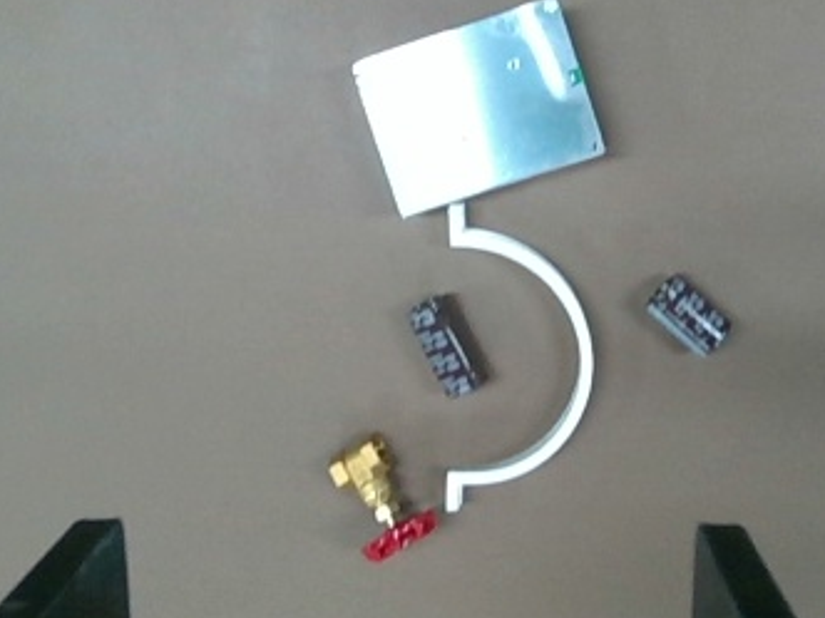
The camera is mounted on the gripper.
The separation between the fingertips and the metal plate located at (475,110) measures 43.7 cm.
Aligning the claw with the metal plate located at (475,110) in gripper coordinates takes 1.3 cm right and 8.8 cm up.
